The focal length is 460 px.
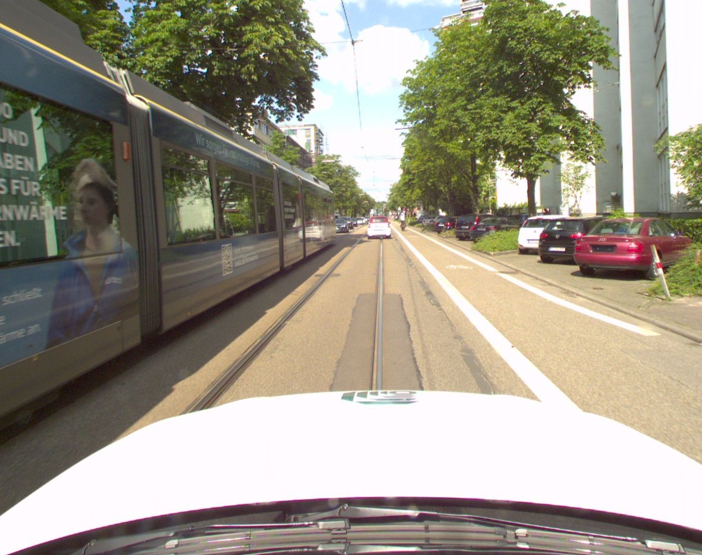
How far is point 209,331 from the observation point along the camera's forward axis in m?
6.55

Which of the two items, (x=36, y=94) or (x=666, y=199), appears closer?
(x=36, y=94)

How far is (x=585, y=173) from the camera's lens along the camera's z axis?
28.4m

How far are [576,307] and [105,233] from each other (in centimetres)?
697

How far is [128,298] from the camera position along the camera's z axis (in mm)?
4720

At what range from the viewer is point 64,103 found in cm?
374

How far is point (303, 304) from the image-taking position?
8.52 metres

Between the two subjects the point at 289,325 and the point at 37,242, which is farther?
the point at 289,325

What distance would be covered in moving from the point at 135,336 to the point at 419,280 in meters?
7.29

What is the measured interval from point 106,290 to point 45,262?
2.65ft

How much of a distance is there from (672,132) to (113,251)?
21948 millimetres

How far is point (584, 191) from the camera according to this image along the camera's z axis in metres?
31.7

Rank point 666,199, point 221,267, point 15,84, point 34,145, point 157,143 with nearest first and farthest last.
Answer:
point 15,84 → point 34,145 → point 157,143 → point 221,267 → point 666,199

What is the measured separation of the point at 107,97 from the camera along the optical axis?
448 centimetres

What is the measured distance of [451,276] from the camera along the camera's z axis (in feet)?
38.3

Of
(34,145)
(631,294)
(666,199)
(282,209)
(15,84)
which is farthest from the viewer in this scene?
(666,199)

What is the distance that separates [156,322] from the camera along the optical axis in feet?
17.9

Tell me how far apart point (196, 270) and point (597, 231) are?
9498mm

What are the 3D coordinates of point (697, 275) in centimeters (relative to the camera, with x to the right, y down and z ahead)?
(638, -5, 824)

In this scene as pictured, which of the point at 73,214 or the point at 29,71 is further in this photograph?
the point at 73,214

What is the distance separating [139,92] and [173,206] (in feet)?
4.58

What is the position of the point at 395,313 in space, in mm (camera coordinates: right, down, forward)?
(714, 523, 7328)

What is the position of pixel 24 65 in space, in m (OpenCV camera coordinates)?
(-2.45, -1.57, 3.41)
